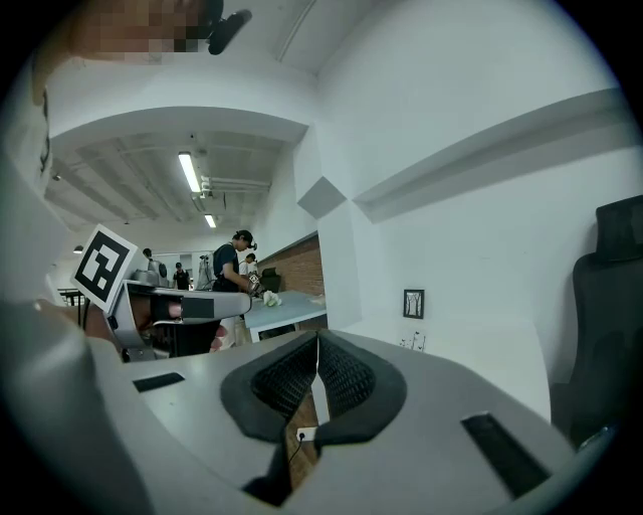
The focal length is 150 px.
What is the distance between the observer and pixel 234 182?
2505mm

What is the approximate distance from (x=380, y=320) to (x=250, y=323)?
91.0 centimetres

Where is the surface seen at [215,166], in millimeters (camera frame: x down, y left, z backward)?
(-1656, 1935, -2283)

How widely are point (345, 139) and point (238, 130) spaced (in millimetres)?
796

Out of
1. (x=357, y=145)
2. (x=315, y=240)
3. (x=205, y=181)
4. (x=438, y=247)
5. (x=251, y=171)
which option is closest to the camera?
(x=438, y=247)

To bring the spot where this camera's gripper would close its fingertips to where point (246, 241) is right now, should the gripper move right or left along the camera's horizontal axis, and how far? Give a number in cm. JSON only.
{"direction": "left", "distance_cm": 68.5}

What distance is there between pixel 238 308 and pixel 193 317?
50mm

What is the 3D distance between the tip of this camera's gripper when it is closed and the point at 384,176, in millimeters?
809

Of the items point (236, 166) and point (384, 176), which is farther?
point (236, 166)

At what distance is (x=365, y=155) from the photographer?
769 millimetres

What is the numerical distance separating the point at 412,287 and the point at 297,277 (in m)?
1.714

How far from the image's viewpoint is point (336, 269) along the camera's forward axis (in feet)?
3.430

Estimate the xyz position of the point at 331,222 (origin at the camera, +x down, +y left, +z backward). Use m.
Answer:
(-0.232, -0.085, -1.073)

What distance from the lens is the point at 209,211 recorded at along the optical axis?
11.468ft

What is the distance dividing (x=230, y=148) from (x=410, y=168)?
2644 millimetres

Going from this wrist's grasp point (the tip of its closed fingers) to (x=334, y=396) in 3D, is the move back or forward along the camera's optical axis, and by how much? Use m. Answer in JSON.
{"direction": "back", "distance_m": 0.027}

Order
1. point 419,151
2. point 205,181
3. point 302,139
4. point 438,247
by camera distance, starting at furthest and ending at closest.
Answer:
point 205,181, point 302,139, point 438,247, point 419,151

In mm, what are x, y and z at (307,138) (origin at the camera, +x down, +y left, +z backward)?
(-883, 85, -984)

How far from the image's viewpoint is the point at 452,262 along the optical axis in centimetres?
56.8

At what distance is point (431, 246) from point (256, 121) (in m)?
1.376

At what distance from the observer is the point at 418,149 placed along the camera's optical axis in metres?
0.509

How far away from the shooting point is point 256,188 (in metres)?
2.854

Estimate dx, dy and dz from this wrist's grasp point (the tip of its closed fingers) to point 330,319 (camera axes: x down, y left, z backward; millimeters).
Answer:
(455, -93, -1039)

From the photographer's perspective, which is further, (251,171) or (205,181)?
(251,171)

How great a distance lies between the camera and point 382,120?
62.5 cm

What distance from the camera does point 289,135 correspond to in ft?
3.375

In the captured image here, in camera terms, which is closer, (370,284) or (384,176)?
(384,176)
